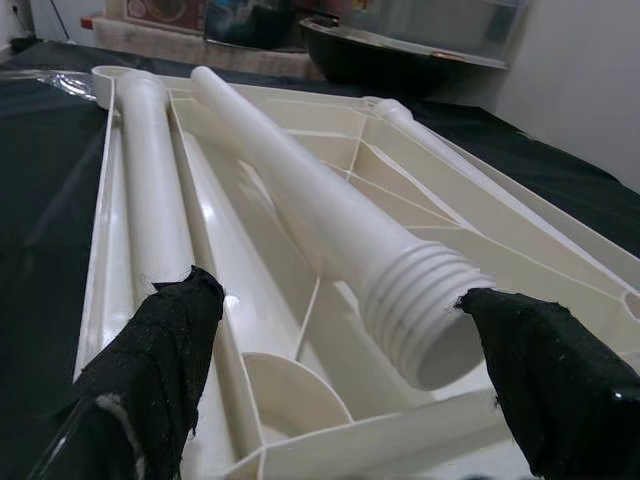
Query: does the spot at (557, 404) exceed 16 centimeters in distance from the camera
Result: Nope.
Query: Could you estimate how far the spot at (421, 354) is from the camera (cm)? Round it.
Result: 11 centimeters.
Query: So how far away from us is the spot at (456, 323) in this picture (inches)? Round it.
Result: 4 inches.
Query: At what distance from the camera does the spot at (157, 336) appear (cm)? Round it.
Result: 7 centimeters.
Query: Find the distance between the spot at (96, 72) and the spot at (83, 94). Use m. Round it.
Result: 0.04 meters.
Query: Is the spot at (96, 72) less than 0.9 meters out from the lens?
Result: Yep.
